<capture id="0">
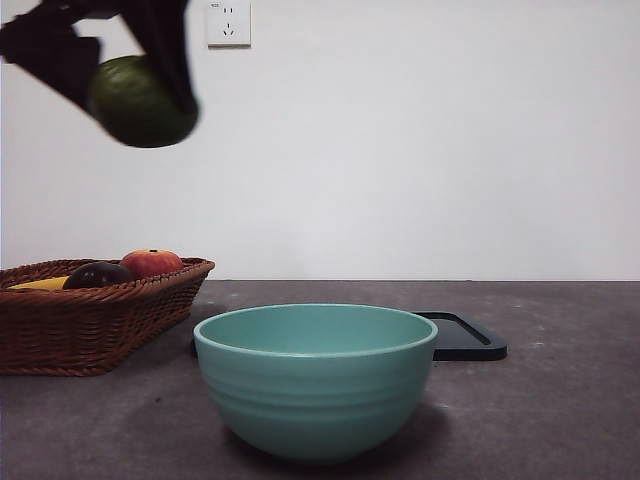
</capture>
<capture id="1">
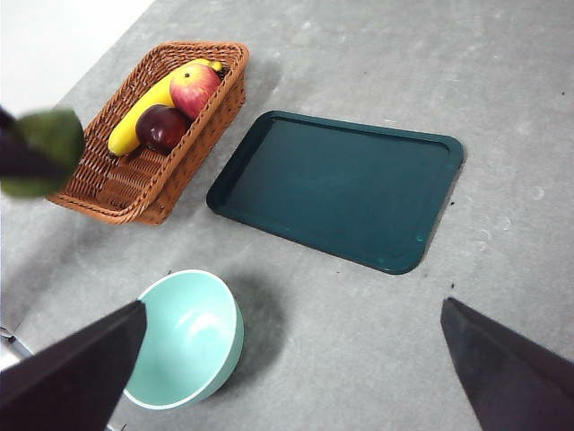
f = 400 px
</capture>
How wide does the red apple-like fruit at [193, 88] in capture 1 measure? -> I'd estimate 7.0 cm.
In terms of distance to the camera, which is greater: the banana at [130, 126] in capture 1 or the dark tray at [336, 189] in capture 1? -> The banana.
